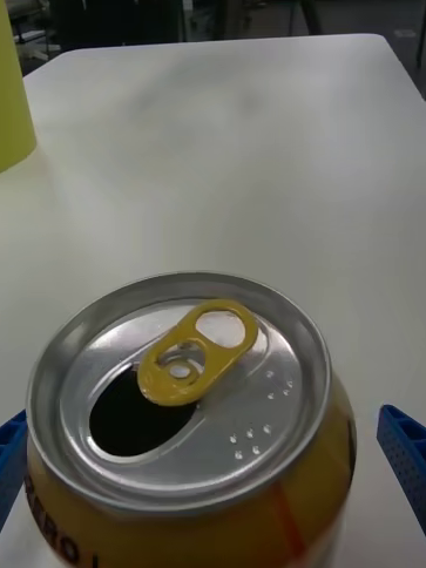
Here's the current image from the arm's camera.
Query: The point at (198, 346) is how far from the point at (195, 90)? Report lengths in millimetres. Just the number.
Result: 621
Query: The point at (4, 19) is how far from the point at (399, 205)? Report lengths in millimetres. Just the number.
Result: 409
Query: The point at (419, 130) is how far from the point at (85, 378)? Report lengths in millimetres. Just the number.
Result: 482
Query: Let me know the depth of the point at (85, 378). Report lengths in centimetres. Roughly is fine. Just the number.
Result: 9
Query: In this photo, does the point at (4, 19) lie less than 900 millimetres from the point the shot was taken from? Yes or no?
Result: yes
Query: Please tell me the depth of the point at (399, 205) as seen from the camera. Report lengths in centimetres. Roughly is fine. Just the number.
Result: 36
